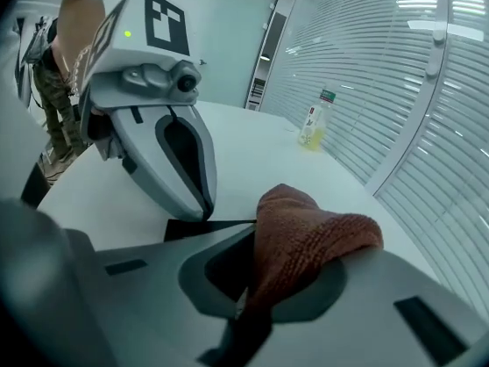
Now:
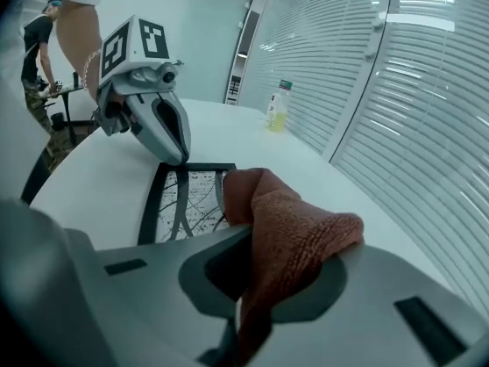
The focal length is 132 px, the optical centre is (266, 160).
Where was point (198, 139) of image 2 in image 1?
[224, 163]
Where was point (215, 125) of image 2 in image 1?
[242, 140]
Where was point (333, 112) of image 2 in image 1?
[383, 136]
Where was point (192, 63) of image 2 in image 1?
[213, 63]
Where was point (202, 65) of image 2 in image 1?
[224, 66]
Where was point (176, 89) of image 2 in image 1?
[196, 90]
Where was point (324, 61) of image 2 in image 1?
[370, 72]
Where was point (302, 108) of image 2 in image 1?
[340, 123]
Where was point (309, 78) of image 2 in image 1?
[350, 89]
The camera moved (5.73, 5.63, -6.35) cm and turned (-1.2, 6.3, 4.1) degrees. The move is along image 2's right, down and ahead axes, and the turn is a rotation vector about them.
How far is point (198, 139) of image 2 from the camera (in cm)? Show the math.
Same point in image 1: (224, 163)
Lens distortion: too large to triangulate
Depth ≈ 28.7 cm
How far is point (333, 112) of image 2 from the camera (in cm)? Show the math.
Same point in image 1: (383, 136)
Lens distortion: too large to triangulate
Depth ≈ 39.2 cm
